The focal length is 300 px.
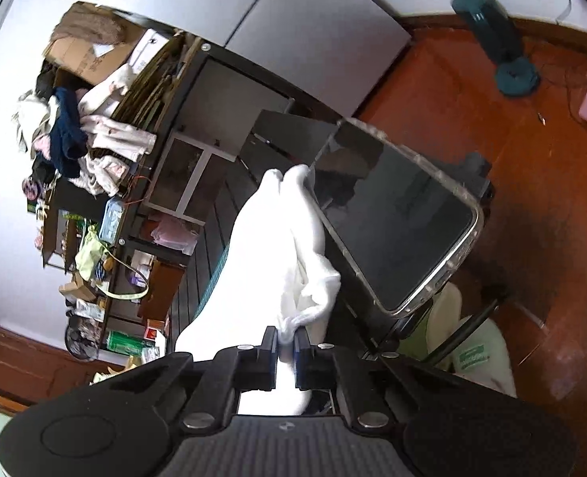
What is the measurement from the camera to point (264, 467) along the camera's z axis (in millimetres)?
40

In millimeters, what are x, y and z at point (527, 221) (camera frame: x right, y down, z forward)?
(537, -52, 524)

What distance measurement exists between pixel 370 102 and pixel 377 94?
4.7 cm

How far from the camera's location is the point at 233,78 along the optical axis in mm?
1410

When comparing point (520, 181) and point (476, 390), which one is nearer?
point (476, 390)

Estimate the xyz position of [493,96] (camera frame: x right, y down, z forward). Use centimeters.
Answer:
(58.5, -43.2, 65.5)

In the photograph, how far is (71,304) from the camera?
1540 mm

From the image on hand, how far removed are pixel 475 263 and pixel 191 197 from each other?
1.37 meters

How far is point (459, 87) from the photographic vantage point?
77.3cm

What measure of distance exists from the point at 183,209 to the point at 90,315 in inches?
37.46

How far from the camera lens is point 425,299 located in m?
0.14

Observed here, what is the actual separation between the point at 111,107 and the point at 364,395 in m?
1.21

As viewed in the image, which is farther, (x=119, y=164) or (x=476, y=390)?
(x=119, y=164)

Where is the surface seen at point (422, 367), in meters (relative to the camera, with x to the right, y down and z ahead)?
(0.039, 0.038, 0.077)

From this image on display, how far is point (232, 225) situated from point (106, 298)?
4.968ft

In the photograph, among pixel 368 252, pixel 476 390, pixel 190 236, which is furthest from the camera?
pixel 190 236

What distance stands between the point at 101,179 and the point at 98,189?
11.0 centimetres

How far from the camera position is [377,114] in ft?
3.57

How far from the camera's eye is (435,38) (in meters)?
0.91

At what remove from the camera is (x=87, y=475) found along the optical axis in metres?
0.03

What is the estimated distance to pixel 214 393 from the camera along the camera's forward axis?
0.06m

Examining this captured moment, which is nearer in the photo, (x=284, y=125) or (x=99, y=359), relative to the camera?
(x=284, y=125)

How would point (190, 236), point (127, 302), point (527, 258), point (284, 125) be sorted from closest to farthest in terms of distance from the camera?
point (284, 125)
point (527, 258)
point (190, 236)
point (127, 302)
